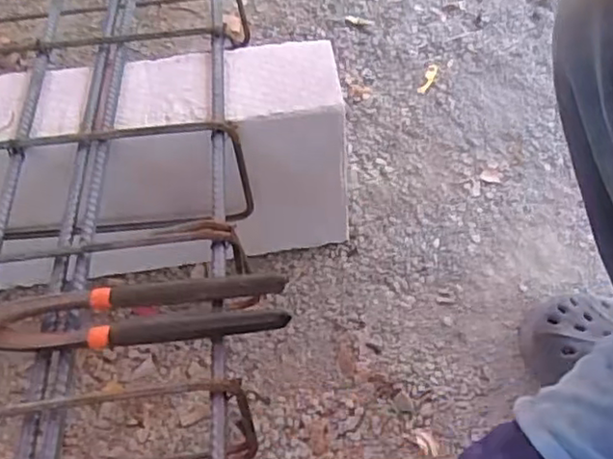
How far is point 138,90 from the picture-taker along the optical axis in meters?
0.61

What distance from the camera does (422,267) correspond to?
2.288ft

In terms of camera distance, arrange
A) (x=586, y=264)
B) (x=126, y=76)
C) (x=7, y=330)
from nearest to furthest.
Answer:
1. (x=7, y=330)
2. (x=126, y=76)
3. (x=586, y=264)

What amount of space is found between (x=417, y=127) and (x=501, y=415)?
377 mm

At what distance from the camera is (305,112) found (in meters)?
0.58

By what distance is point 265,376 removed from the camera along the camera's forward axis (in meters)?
0.64

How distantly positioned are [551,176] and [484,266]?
156 mm

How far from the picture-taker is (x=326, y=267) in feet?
2.34

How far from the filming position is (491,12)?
0.96 m

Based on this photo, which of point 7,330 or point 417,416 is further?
point 417,416

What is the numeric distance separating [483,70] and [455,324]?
0.39 metres

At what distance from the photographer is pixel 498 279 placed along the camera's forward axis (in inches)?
26.90

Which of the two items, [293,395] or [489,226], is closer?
[293,395]

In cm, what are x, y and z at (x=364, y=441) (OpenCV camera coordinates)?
(5.3, 19.0, 59.1)

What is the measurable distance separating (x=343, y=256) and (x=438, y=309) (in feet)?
0.39

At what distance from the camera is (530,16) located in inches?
37.29

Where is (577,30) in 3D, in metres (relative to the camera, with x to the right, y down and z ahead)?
(0.146, -0.107, 0.351)

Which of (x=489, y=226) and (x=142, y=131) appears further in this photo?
(x=489, y=226)

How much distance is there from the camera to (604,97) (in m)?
0.35

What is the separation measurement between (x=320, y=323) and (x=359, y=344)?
0.05 metres

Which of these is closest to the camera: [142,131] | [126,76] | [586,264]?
[142,131]

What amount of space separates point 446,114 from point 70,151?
465 mm

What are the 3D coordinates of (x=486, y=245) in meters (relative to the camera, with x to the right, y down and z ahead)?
(0.195, 0.018, 0.708)
